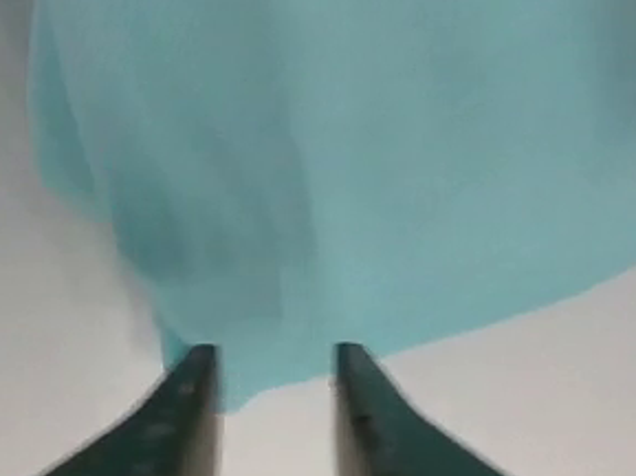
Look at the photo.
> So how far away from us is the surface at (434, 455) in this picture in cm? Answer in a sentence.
The distance between the lens and the surface at (434, 455) is 9.3 cm.
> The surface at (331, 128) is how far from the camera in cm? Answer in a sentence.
From where the picture was taken, the surface at (331, 128) is about 20.2 cm away.
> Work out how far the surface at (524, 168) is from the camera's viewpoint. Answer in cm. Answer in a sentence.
Judging by eye, the surface at (524, 168) is 22.0 cm from the camera.
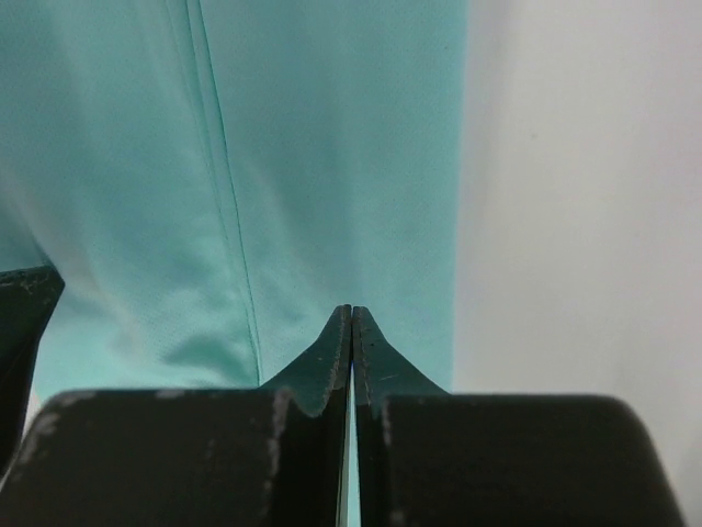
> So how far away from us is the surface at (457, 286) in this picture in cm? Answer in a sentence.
The distance between the lens and the surface at (457, 286) is 20.1 cm.
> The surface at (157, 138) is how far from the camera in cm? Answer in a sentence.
From where the picture was taken, the surface at (157, 138) is about 16.9 cm away.
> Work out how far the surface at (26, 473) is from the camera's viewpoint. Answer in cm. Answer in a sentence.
Judging by eye, the surface at (26, 473) is 2.9 cm from the camera.
